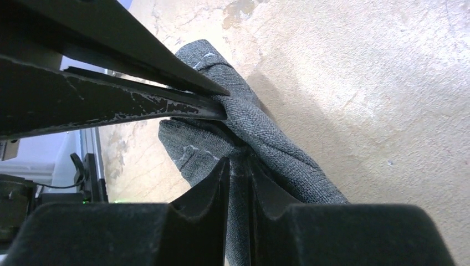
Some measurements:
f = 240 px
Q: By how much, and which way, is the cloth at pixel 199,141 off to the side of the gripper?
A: 0.9 inches left
